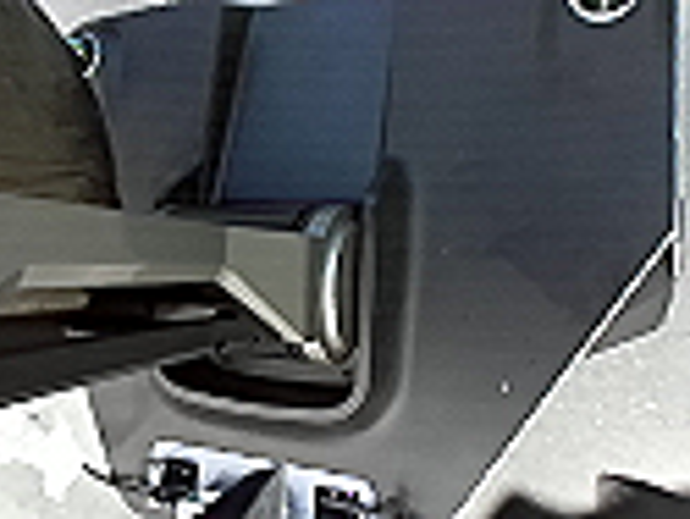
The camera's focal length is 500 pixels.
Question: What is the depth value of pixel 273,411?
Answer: 42.9cm or so.

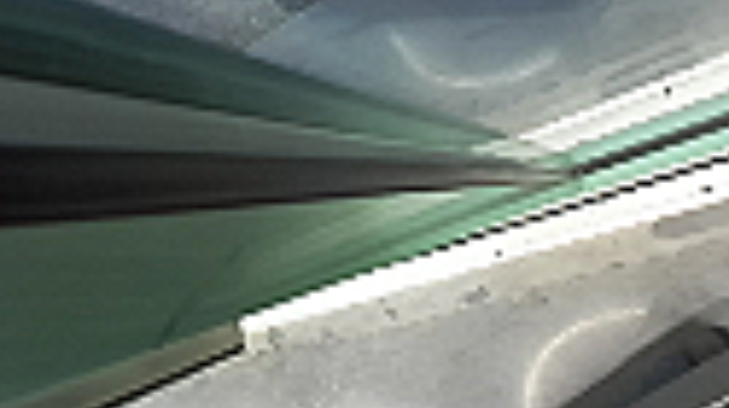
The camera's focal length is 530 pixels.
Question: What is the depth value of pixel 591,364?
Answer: 89.1cm or so.

